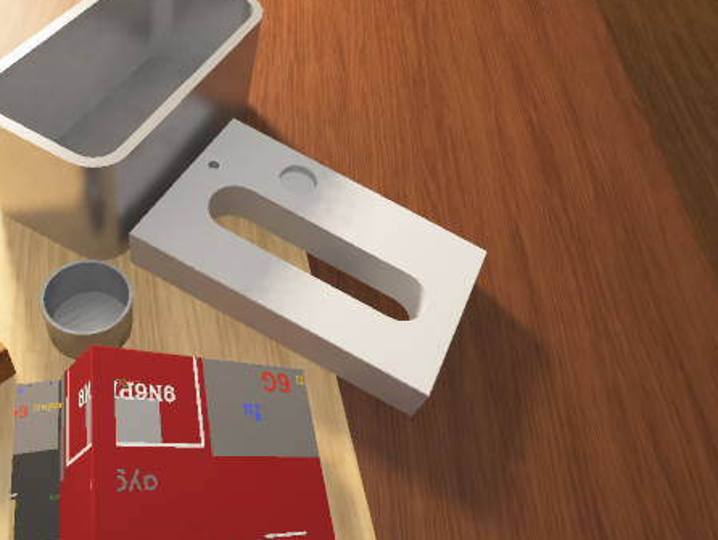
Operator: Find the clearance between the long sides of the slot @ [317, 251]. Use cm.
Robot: 3.2
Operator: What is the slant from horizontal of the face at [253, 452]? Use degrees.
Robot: 26
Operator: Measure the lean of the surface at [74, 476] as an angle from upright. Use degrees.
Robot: 26
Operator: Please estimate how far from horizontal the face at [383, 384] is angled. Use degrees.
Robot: 90
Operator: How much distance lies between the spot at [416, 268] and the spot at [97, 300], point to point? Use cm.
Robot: 17.0
